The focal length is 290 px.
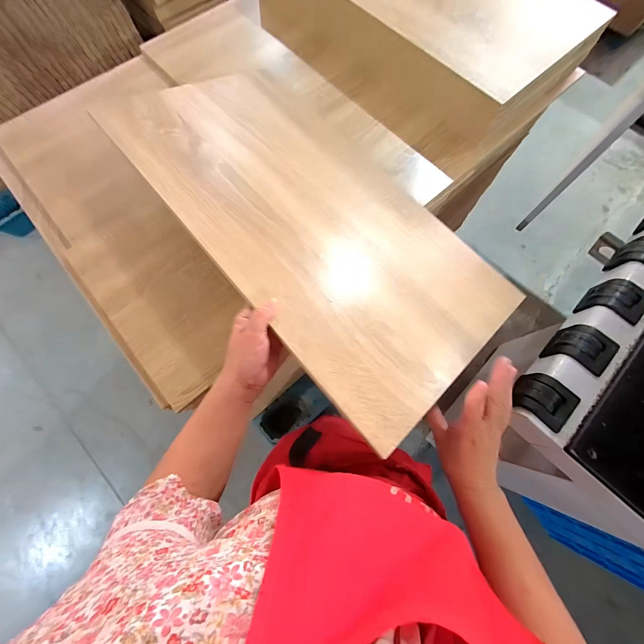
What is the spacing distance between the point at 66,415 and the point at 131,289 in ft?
3.86

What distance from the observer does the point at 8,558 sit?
1.14 meters

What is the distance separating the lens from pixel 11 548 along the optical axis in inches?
44.84

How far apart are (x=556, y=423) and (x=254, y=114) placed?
0.68 m

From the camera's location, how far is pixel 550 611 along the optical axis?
0.29 metres

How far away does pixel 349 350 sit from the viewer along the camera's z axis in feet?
1.17

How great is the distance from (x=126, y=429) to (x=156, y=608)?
1458mm

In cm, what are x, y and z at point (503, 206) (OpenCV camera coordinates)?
(98.5, -62.7, 156.2)

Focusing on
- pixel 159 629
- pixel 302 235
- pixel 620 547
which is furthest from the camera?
pixel 620 547

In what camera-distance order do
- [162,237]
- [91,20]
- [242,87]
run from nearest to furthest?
[162,237], [242,87], [91,20]

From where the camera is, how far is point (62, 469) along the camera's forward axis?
119.8 centimetres

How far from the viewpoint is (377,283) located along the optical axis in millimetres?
406

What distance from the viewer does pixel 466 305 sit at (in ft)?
1.39

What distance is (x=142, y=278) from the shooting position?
0.48m

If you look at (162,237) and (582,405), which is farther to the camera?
(162,237)

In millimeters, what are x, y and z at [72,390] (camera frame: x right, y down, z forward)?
(-1091, 298, 1260)

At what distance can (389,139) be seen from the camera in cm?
55.8

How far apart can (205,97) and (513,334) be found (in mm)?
1594

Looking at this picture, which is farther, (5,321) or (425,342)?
(5,321)

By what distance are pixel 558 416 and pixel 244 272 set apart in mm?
455

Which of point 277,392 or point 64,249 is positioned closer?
point 64,249

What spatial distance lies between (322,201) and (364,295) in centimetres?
17.7

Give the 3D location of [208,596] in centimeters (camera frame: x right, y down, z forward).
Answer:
(-6.4, 15.5, 16.3)
